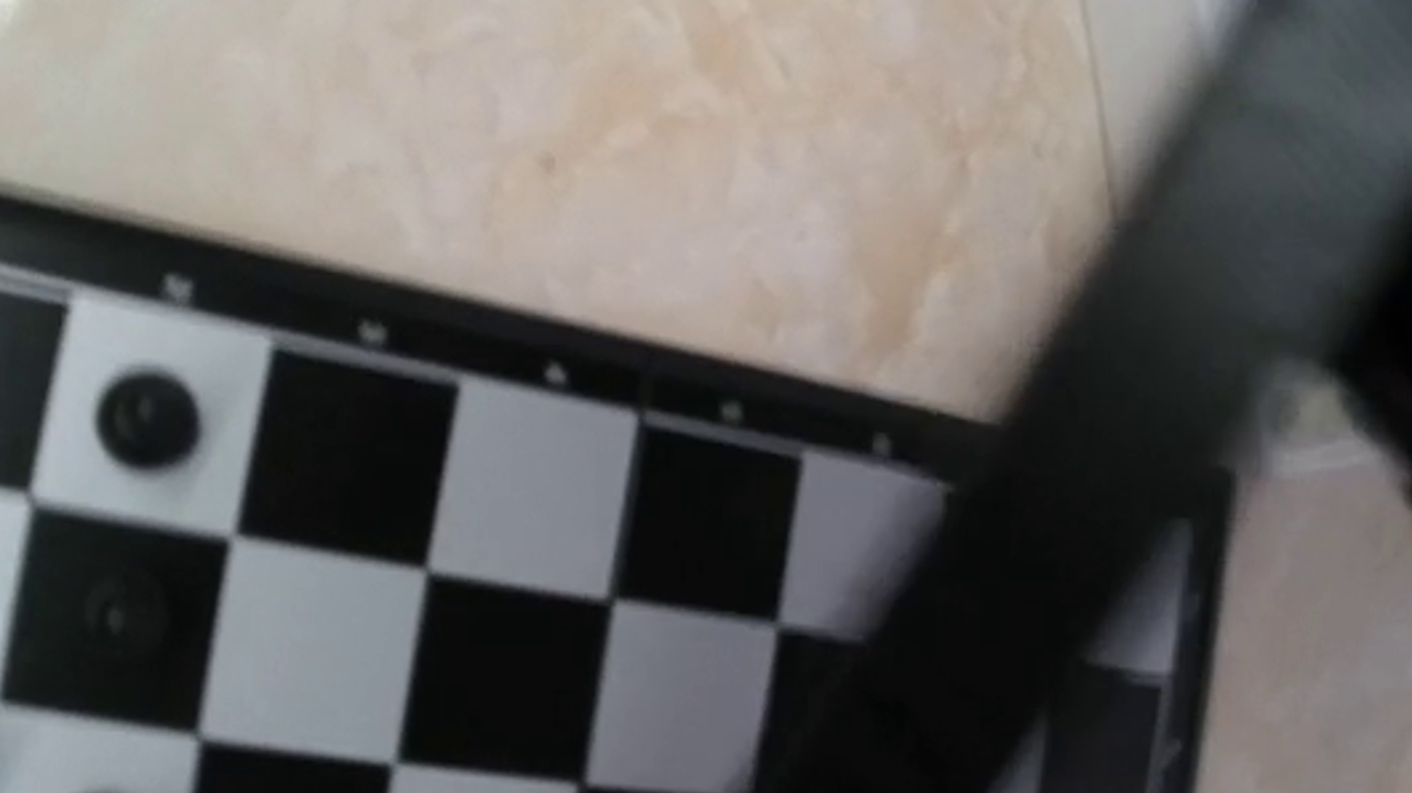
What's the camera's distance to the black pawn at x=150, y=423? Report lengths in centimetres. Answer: Looks like 19.9 centimetres.
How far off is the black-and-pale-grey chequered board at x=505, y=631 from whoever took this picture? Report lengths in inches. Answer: Around 8.7 inches.
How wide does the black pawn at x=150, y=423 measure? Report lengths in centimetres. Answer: My estimate is 1.6 centimetres.
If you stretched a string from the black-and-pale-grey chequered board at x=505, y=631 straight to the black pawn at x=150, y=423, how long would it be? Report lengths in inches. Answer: 2.6 inches or so.
